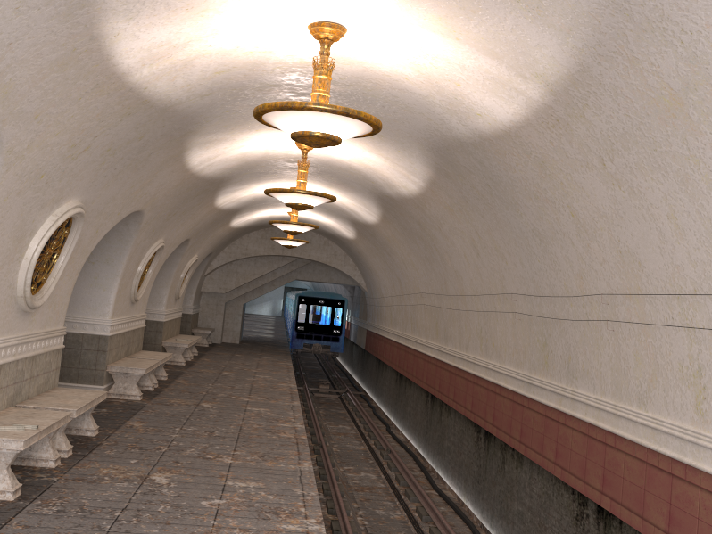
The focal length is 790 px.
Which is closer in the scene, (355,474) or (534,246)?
(534,246)

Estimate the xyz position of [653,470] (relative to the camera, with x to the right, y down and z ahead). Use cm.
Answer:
(232, 158, 621)

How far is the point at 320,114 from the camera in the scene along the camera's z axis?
5736 millimetres

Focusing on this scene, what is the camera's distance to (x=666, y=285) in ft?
19.2

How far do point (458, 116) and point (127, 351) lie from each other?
350 inches

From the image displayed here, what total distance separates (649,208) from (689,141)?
0.98 m

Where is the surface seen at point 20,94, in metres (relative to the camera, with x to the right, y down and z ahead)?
(-2.25, -1.16, 5.30)

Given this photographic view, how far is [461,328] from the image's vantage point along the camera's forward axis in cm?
1279

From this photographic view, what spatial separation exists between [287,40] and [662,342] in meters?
3.83

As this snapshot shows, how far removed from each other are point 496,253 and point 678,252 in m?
4.32

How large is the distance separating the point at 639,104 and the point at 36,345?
669 centimetres

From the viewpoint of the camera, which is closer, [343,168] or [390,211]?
[343,168]

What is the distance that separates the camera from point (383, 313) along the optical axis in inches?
880

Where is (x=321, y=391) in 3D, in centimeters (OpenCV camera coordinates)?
(-109, 397, 2531)

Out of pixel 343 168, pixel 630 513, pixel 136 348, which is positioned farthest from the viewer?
pixel 136 348

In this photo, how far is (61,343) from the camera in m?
9.64

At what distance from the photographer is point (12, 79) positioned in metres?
5.02

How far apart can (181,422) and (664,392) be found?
6.91 metres

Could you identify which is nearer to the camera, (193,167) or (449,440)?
(193,167)

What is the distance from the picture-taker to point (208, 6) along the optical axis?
18.1ft

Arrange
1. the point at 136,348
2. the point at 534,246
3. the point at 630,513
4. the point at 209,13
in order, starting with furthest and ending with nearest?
the point at 136,348
the point at 534,246
the point at 630,513
the point at 209,13

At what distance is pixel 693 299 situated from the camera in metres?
5.51

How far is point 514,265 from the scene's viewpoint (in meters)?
9.31
